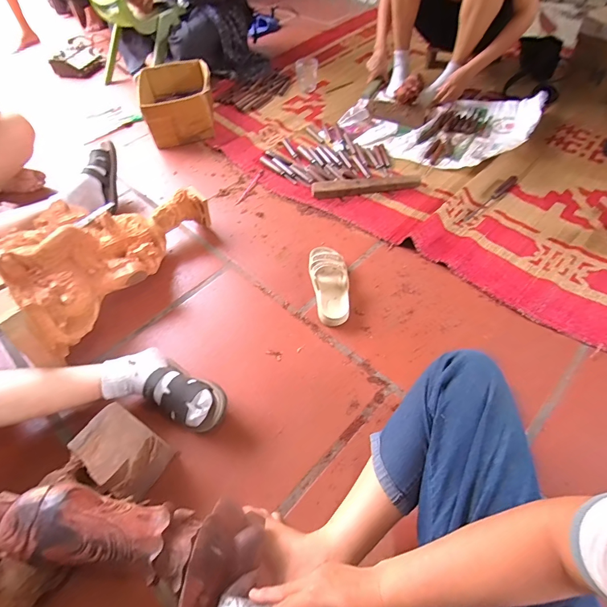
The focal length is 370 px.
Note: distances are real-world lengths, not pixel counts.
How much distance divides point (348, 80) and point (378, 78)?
163 millimetres

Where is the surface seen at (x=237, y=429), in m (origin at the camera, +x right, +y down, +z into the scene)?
(-0.125, 0.240, 0.698)

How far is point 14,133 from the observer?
41.99 inches

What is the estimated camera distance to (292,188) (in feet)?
3.723

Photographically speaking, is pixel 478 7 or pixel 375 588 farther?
pixel 478 7

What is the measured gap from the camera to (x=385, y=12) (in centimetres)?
134.4

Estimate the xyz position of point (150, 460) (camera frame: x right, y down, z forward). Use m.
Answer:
(-0.253, 0.260, 0.604)

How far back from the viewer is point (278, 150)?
4.128ft

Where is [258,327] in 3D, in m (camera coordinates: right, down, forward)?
(-0.106, 0.056, 0.853)

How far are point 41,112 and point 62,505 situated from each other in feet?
5.385

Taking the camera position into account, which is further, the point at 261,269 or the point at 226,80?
the point at 226,80

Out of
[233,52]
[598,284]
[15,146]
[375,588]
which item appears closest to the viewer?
[375,588]

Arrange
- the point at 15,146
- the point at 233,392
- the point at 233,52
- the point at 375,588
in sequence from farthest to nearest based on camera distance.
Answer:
the point at 233,52 → the point at 15,146 → the point at 233,392 → the point at 375,588

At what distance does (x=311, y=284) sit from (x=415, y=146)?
667 millimetres

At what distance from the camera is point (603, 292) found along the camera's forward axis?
0.834 meters

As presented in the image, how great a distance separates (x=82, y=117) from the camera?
1.480m

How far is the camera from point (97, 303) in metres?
0.808

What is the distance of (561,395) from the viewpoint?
28.49 inches

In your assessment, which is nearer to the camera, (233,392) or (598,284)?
(233,392)

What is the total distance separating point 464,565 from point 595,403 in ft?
1.698

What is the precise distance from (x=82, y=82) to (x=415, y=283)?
1769 mm

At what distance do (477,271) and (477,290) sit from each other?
52mm

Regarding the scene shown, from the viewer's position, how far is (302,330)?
0.846m
